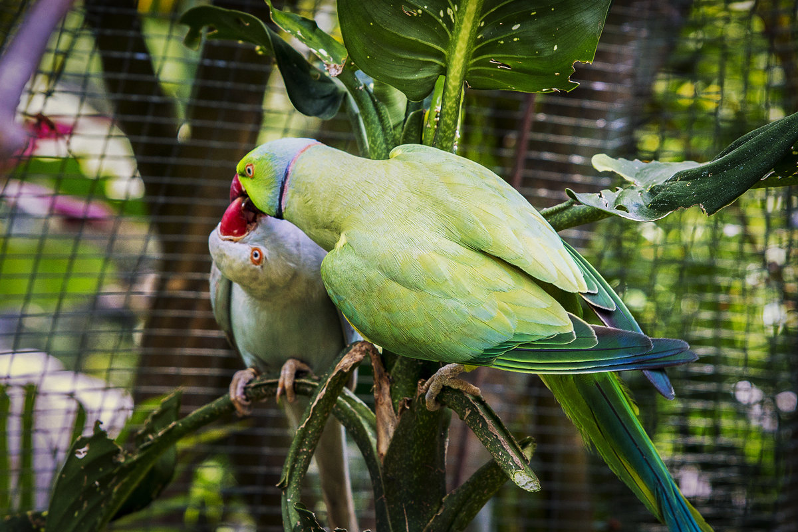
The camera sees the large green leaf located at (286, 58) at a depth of 48.6 centimeters.
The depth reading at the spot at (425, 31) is 41.4 centimeters.
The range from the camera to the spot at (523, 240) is 38.6 centimeters.
